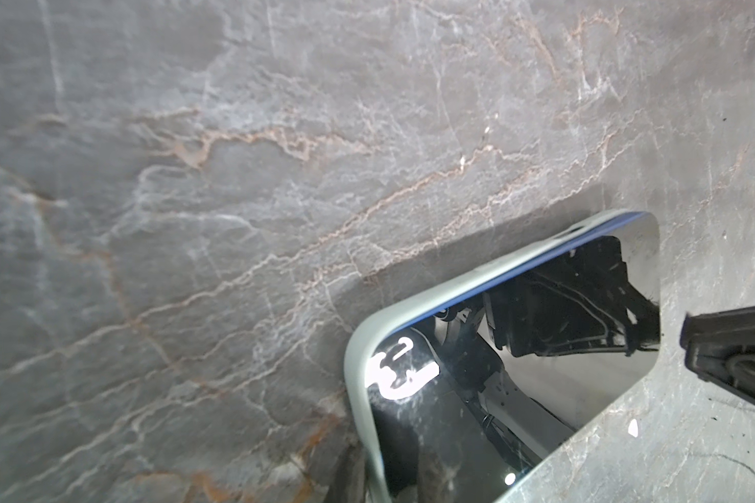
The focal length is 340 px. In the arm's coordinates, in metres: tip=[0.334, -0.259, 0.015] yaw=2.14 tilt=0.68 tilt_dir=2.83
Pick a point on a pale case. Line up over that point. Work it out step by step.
Pale case: pixel (354, 366)
Going straight down, the gripper lands at: (385, 462)
Error right in the picture ≈ -0.009 m
Error up in the picture ≈ 0.026 m
Picture right, in the arm's axes = (cos(yaw), sin(yaw)) = (cos(2.14), sin(2.14)) = (-0.539, 0.842)
Picture up, in the arm's axes = (-sin(yaw), cos(yaw)) = (-0.842, -0.539)
Move = error right × picture right + error up × picture up = -0.009 × (-0.539, 0.842) + 0.026 × (-0.842, -0.539) = (-0.017, -0.022) m
New position = tip + move = (0.334, -0.259) + (-0.017, -0.022) = (0.317, -0.281) m
Distance to move = √((-0.017)² + (-0.022)²) = 0.028 m
Lined up to begin with (within 0.02 m)? 0.028 ≥ 0.02, so no
